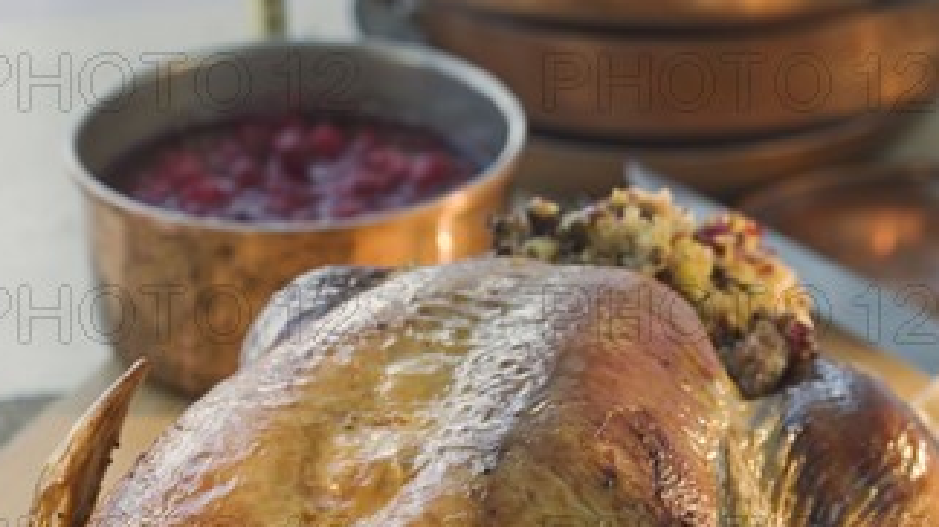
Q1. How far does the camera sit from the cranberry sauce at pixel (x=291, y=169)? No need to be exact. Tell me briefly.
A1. Roughly 4 ft.

